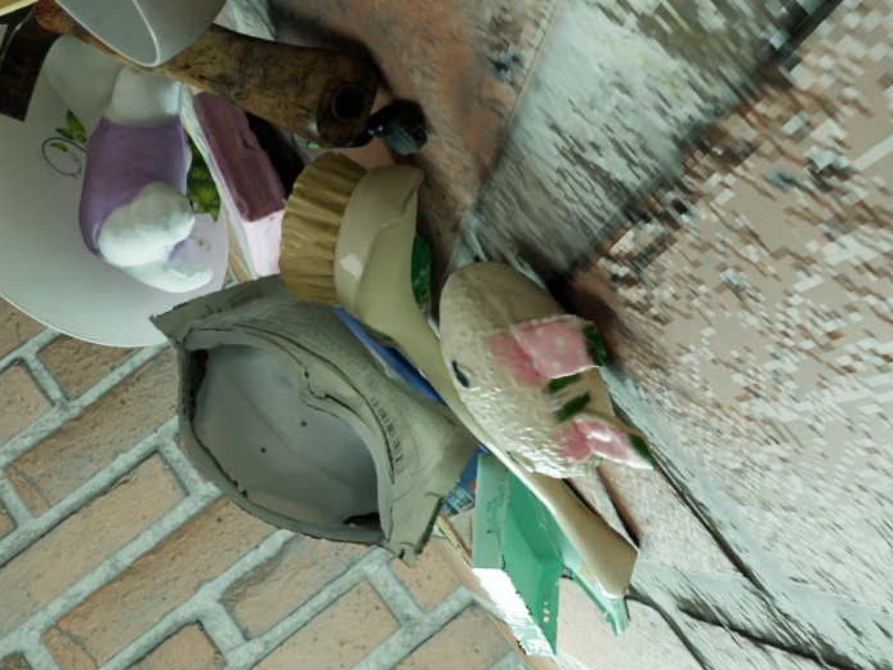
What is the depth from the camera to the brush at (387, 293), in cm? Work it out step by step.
Opposite edges: (285, 208), (634, 546)
Physical size across the line of sight ~ 20.8 cm
Apparent size = sqrt((634 - 285)**2 + (546 - 208)**2) = 486 px
Focal length ~ 1180 px
Distance = focal length * physical size / apparent size = 1180 * 20.8 / 486 = 50.5 cm
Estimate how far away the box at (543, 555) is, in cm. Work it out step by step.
Opposite edges: (476, 461), (620, 634)
Physical size across the line of sight ~ 13.0 cm
Apparent size = sqrt((620 - 476)**2 + (634 - 461)**2) = 225 px
Distance = focal length * physical size / apparent size = 1180 * 13.0 / 225 = 68.2 cm
